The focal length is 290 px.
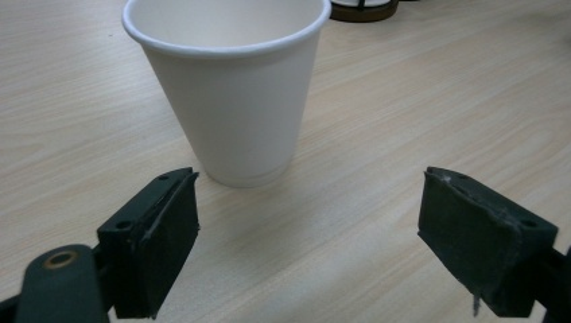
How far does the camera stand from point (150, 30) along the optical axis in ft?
0.398

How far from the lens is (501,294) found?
0.213ft

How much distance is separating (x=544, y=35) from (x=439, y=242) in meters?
0.368

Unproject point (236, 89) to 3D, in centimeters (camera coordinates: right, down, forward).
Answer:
(-1.7, -2.6, 10.7)

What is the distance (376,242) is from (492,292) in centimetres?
8.1

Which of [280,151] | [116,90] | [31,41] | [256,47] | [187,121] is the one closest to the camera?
[256,47]

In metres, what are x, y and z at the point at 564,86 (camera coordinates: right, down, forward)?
(0.241, -0.063, 0.248)

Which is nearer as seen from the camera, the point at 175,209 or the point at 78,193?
the point at 175,209

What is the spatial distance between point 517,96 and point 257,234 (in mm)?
242

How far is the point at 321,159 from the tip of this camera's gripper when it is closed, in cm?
7.5

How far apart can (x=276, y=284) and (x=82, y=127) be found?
0.173 meters

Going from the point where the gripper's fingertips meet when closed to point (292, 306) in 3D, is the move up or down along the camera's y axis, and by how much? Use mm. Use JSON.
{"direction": "down", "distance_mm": 56}

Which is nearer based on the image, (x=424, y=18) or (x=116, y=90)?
(x=116, y=90)

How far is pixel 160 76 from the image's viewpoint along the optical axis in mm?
111

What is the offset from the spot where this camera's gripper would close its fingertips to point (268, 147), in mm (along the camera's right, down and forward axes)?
(-18, -13, 33)

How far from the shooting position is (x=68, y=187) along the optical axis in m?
0.166

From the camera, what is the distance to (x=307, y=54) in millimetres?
114

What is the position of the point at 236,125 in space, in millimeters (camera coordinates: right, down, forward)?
(-20, -15, 125)

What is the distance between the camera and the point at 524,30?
32.5cm

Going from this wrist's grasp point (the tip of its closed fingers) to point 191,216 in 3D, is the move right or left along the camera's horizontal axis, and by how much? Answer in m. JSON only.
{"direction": "left", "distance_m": 0.039}

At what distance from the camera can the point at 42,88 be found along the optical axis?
0.233 m

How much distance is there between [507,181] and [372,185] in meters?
0.084

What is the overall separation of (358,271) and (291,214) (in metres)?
0.044

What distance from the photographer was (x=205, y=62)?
3.80 inches

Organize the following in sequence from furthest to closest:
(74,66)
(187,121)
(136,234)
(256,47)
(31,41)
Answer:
(31,41), (74,66), (187,121), (256,47), (136,234)

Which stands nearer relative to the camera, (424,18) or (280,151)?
(280,151)

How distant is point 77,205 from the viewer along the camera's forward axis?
0.158 meters
